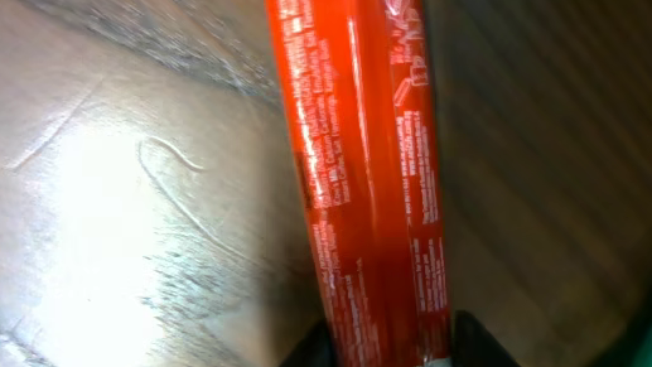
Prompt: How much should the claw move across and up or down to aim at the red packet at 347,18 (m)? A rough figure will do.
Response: For a straight-on approach to the red packet, shift the end effector 0.01 metres to the left and 0.07 metres up.

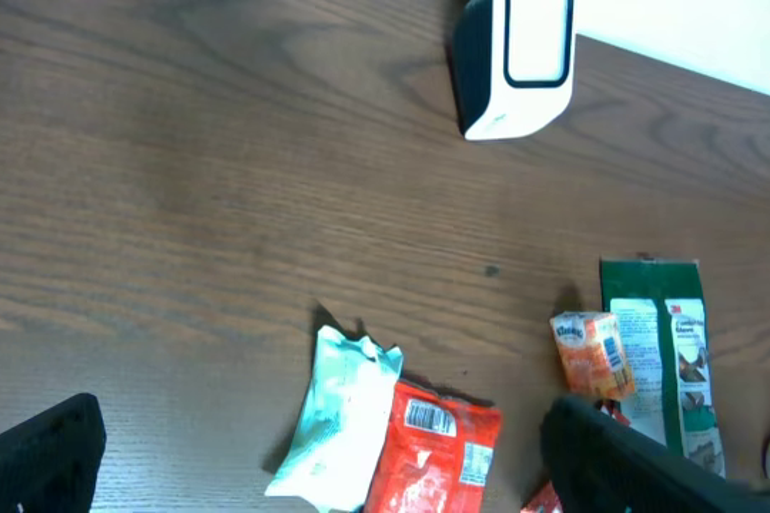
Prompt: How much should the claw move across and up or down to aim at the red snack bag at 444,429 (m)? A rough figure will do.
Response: For a straight-on approach to the red snack bag at 444,429, shift the end effector 0.10 metres to the right and 0.21 metres down.

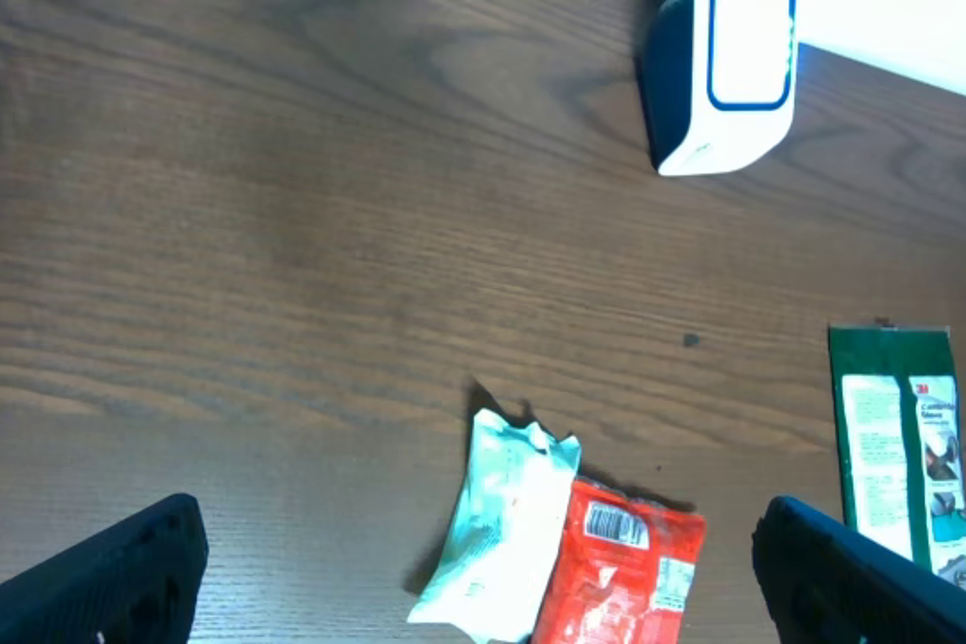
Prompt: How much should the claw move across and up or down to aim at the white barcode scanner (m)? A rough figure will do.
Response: For a straight-on approach to the white barcode scanner, shift the end effector 0.16 metres to the right and 0.06 metres up.

